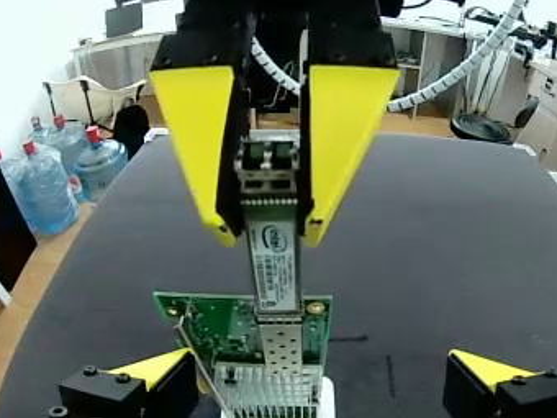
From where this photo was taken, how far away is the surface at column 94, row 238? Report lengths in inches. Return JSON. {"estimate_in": 14.6}
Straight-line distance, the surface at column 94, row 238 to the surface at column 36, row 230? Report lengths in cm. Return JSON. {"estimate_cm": 156.6}
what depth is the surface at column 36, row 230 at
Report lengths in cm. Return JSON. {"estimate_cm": 150.8}
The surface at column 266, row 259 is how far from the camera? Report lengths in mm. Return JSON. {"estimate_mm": 93}
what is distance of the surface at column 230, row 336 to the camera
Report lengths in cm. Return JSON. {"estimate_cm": 13.3}
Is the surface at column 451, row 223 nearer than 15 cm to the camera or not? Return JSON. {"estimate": false}
